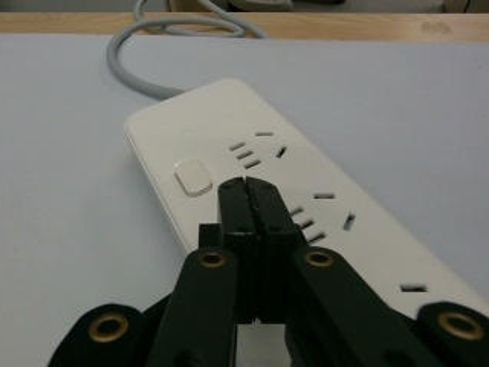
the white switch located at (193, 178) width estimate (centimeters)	1.2
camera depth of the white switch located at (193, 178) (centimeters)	13.6
